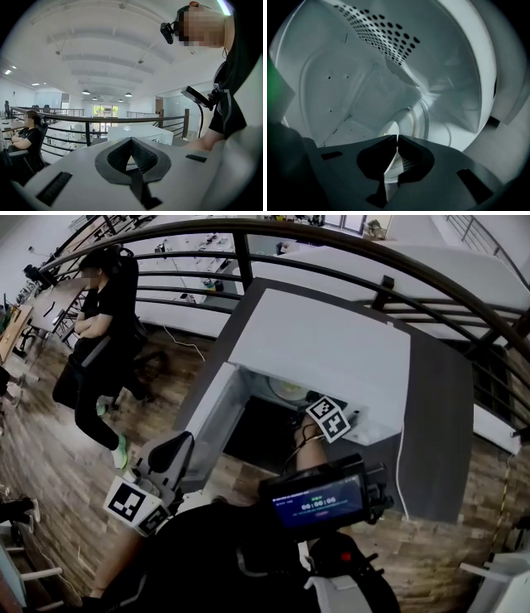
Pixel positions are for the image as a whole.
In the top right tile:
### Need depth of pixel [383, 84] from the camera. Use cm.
23.6

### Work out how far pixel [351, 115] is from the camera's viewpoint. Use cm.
27.1

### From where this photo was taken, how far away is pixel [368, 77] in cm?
21.1

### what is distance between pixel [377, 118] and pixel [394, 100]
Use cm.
12.9

